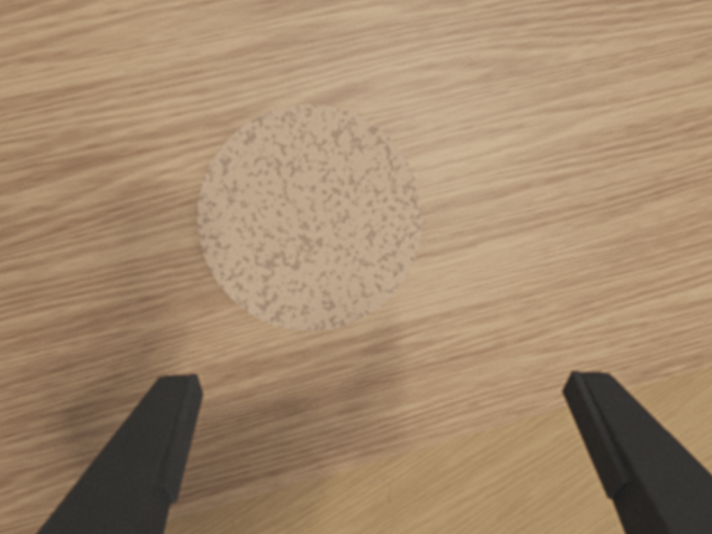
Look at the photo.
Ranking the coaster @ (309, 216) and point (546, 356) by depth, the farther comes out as point (546, 356).
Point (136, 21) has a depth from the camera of 18.7 centimeters.
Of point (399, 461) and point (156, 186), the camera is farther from point (399, 461).
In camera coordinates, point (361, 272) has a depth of 21.5 centimeters.
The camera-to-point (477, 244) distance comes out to 22.6 centimeters.
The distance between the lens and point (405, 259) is 21.7 centimeters.
